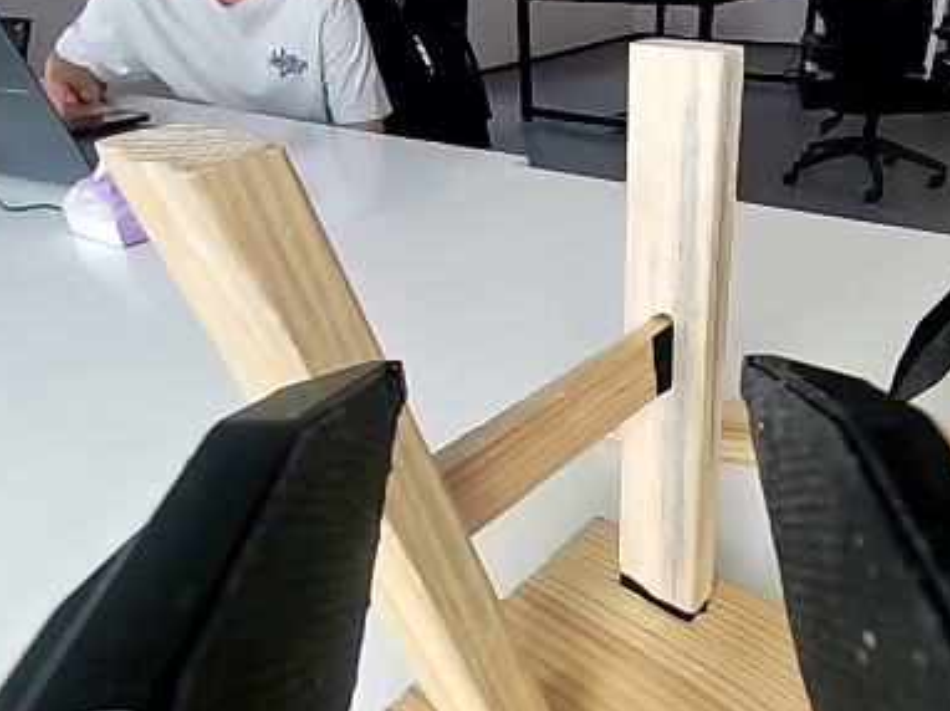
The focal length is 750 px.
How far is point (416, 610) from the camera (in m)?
0.19
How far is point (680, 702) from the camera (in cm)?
27.3
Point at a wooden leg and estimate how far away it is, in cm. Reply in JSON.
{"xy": [682, 83], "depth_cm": 24.5}
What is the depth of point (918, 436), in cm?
7.1
